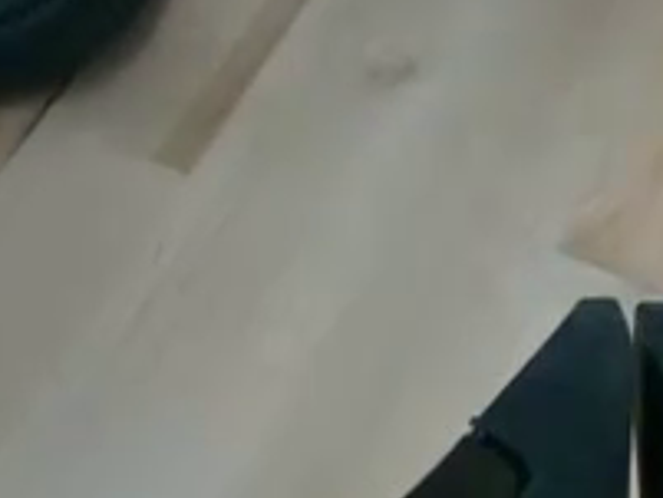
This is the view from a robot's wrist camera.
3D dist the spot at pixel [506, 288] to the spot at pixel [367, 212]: 4 cm
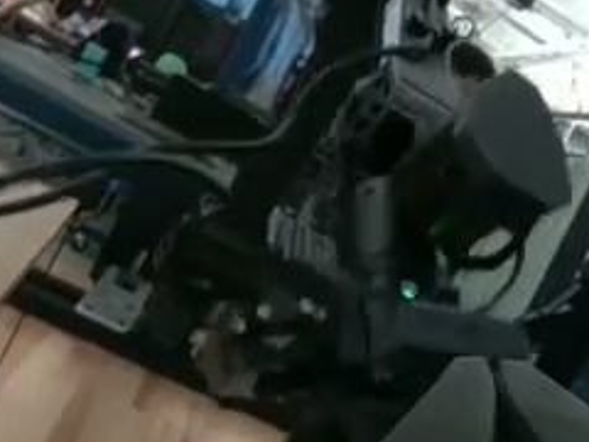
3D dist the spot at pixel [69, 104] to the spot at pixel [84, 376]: 40 cm
